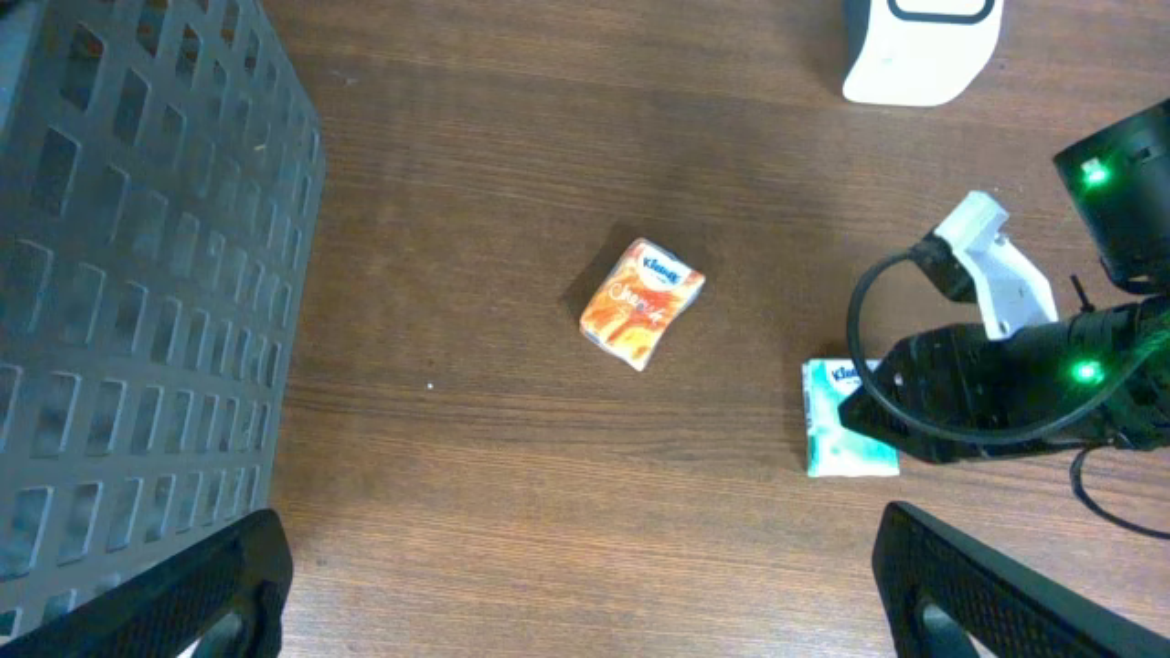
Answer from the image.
Can I get the width of the orange Kleenex tissue pack near (x=651, y=286)? Give it in cm. Format: JSON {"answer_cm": 5.0}
length the orange Kleenex tissue pack near (x=651, y=286) please
Give it in cm. Format: JSON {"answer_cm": 7.9}
